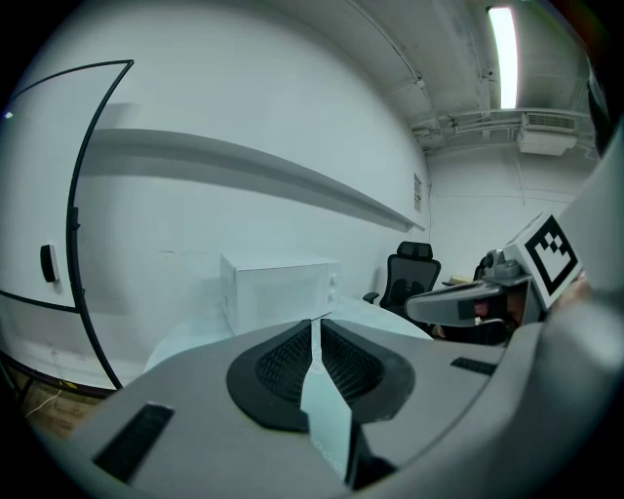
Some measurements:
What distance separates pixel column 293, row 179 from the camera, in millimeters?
That's 872 mm.
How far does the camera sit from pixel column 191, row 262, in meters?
Looks like 0.58 m.
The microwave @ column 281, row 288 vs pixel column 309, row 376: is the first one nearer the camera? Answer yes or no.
no
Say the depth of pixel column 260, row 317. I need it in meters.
Roughly 0.42 m from the viewpoint.
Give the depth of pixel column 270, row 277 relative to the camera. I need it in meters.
It's about 0.43 m away.
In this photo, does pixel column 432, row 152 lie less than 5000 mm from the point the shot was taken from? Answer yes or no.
yes
